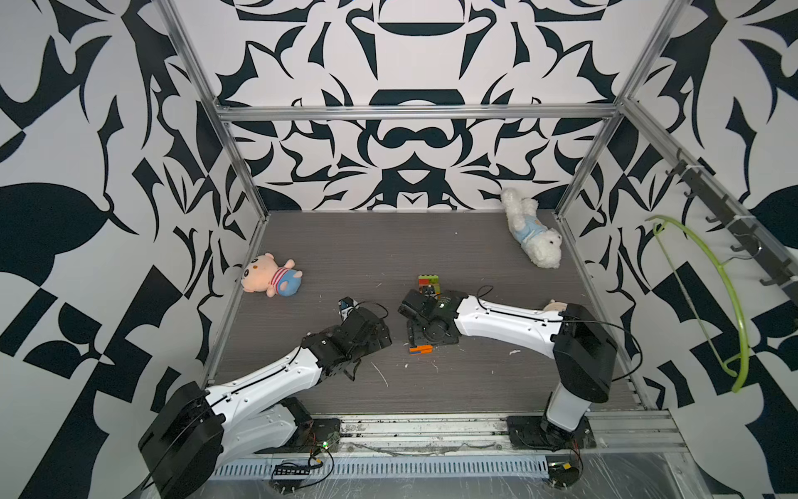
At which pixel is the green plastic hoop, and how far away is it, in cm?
(657, 227), 80.5 cm
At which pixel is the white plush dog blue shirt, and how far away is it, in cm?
(542, 243), 102.0 cm
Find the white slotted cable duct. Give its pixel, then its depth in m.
(322, 468), 0.708 m
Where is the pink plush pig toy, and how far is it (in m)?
(260, 272), 0.949 m
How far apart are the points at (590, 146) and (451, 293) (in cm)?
80.2
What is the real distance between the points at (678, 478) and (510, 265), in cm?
63.3
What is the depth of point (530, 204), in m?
1.183
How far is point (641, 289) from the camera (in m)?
0.875
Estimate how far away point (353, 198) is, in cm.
122.3
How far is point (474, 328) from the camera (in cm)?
57.2
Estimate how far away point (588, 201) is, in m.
1.114
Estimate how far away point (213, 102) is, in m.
0.906
